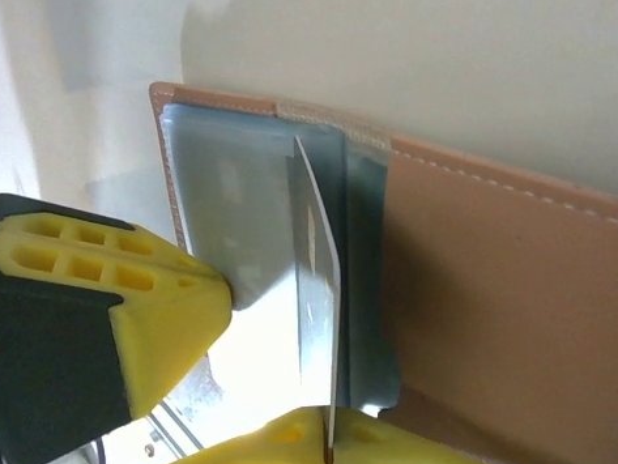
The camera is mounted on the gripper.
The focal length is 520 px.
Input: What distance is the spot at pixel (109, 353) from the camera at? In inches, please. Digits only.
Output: 5.0
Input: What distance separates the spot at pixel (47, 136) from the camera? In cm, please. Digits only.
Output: 30.6
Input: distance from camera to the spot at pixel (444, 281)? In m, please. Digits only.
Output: 0.098
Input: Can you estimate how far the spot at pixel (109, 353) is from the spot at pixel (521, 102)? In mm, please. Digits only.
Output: 108
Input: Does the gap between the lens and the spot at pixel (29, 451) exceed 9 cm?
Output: Yes.
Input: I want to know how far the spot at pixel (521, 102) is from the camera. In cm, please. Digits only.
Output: 8.0
